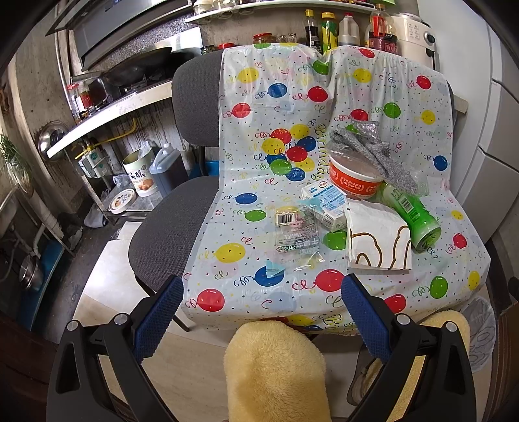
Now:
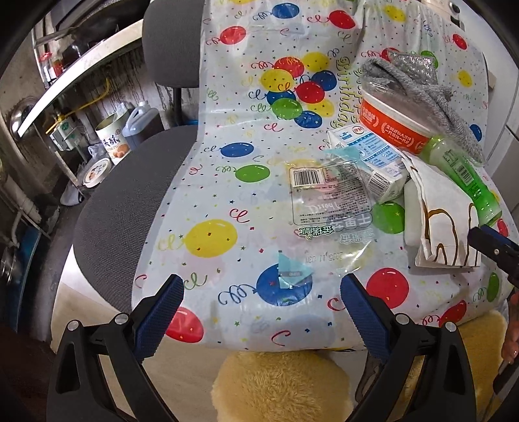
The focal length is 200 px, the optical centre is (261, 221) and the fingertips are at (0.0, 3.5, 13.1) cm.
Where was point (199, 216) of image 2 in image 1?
[223, 240]
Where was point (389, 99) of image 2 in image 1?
[345, 159]
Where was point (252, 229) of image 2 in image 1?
[254, 248]
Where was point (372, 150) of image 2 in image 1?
[330, 198]
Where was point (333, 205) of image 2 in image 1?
[298, 234]
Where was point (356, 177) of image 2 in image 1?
[314, 217]
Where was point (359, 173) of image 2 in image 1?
[316, 215]
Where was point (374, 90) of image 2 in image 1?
[335, 154]
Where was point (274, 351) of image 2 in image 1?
[264, 316]
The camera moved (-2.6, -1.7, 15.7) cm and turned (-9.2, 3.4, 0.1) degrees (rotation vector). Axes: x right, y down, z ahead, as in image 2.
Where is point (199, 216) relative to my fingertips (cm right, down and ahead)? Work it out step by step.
In image 1: (223, 240)
Lens distortion: small
Without the rotation = (223, 240) rotated by (9.2, -3.4, -0.1) degrees = (211, 208)
Disparity in x = 211 - 199 = 12 px
Pixels from centre = 211 - 261 = -50 px
Depth = (focal length · move right - pixels from centre · move ahead) / disparity = (200 · (-2.6) - (-50) · 15.7) / 12 = (-520 - (-785)) / 12 = 265 / 12 = 22.1 cm
Right of the camera ≈ -7.2 cm
Down from the camera ≈ -0.6 cm
From the fingertips = (right, down, depth) - fingertips = (-7.2, -0.6, 22.1) - (0.0, 3.5, 13.1) = (-7.2, -4.1, 9.0) cm
Between the fingers? no
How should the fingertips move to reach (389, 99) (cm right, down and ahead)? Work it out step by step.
In image 1: (345, 159)
Lens distortion: too large to triangulate
Depth ≈ 18.5 cm
Right of the camera ≈ 16.6 cm
Down from the camera ≈ -16.0 cm
From the fingertips = (right, down, depth) - fingertips = (16.6, -16.0, 18.5) - (0.0, 3.5, 13.1) = (16.6, -19.5, 5.4) cm
Between the fingers? no
